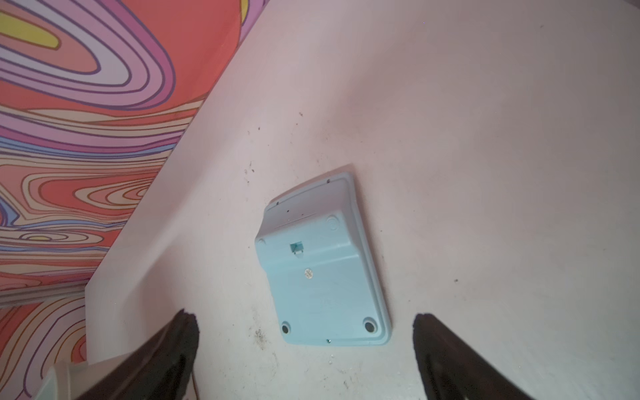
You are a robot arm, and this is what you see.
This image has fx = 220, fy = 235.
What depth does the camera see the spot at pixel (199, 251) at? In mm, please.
The camera is 369 mm from the spot at pixel (199, 251).

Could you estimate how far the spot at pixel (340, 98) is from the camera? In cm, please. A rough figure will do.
I'd say 24 cm.

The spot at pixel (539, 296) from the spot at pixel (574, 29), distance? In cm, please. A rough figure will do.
I get 16 cm.

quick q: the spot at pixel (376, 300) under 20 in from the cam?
Yep

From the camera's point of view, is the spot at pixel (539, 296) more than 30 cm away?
Nope

